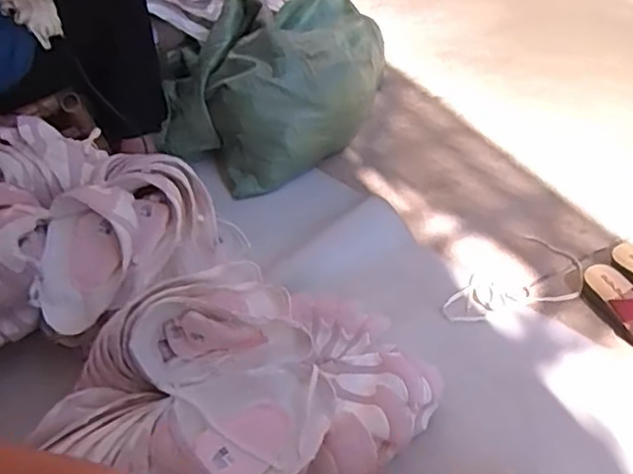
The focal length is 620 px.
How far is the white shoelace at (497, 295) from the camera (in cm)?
109.6
